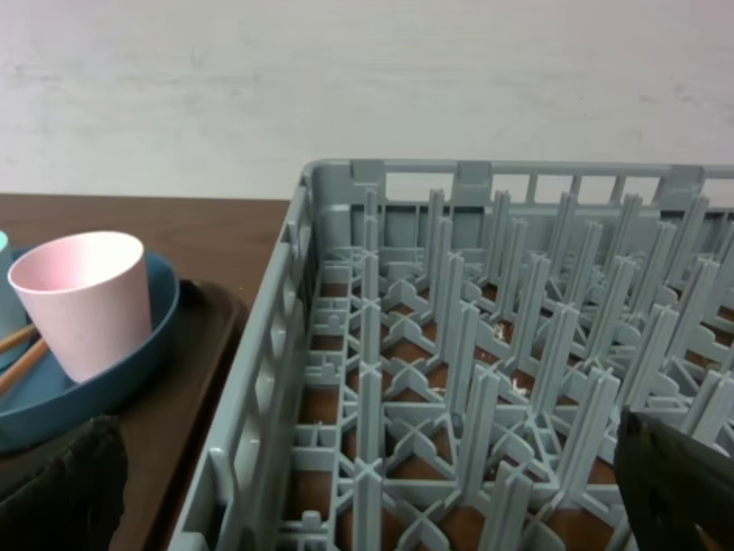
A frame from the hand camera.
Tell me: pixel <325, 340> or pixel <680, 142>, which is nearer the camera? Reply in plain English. Pixel <325, 340> is nearer.
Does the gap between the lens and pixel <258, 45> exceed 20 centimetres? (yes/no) Yes.
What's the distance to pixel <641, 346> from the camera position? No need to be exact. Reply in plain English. 30 centimetres or so.
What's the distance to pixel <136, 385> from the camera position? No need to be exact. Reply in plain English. Its depth is about 31 centimetres.
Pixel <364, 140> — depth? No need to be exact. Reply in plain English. I'd estimate 57 centimetres.
